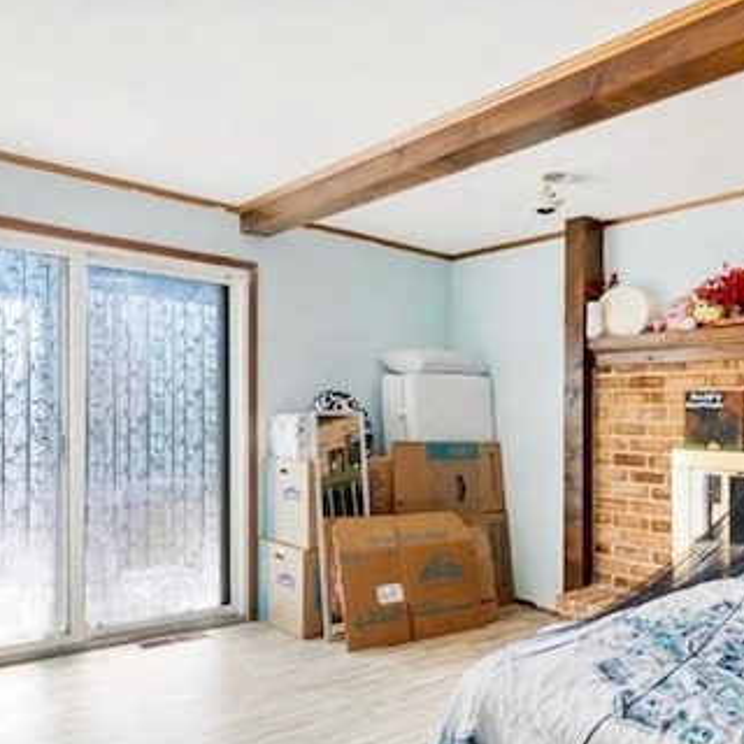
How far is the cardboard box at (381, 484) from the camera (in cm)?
460.5
